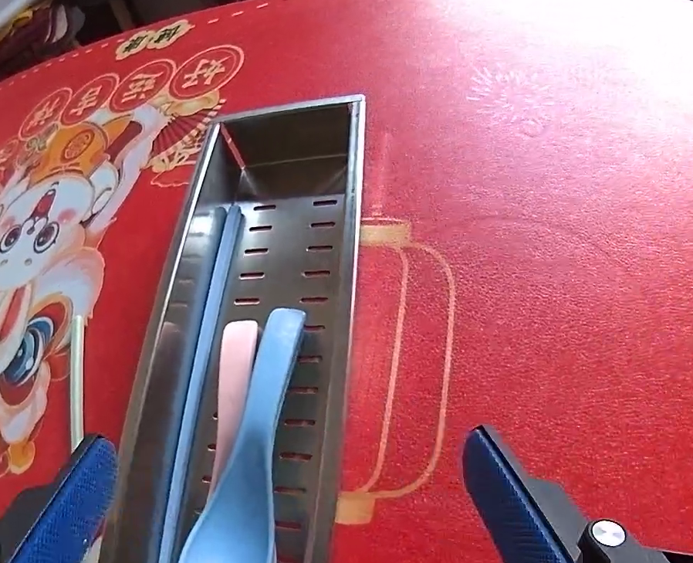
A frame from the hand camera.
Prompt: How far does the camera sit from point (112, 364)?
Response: 24.9 cm

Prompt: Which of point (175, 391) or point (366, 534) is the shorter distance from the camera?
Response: point (366, 534)

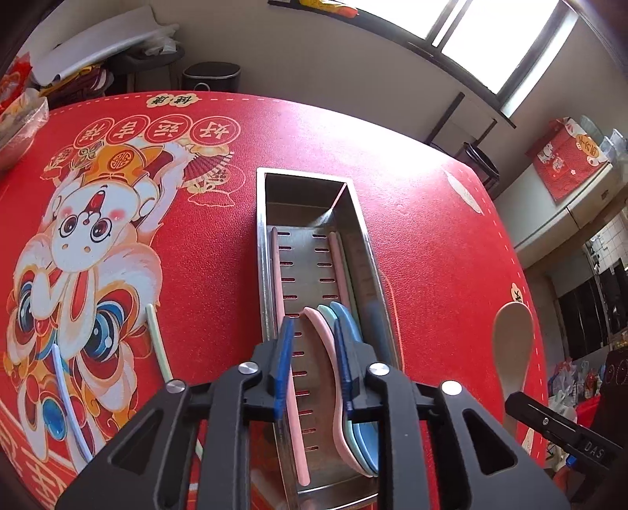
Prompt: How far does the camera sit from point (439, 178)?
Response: 40.3 cm

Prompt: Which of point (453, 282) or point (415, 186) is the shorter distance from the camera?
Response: point (453, 282)

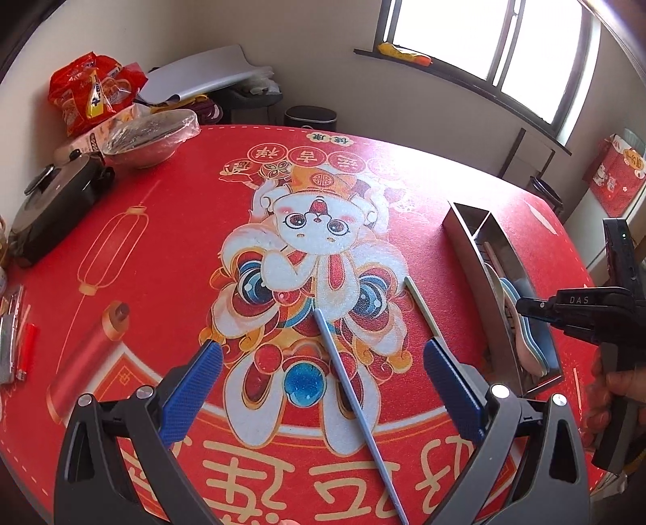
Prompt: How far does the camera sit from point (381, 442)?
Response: 16.5 cm

